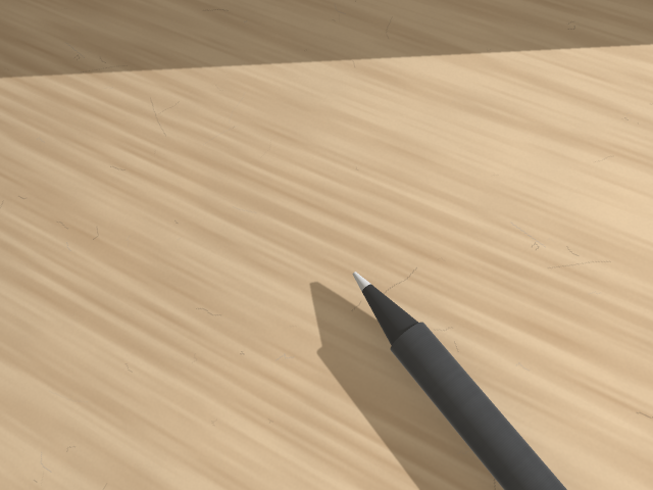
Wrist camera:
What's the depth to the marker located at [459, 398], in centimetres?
15.6 cm
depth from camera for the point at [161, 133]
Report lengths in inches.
8.4 in
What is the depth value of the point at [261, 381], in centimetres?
17.6 cm
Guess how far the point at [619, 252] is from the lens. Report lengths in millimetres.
177 mm
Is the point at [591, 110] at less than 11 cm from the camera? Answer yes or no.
no
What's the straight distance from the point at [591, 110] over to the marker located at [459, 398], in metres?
0.100 m
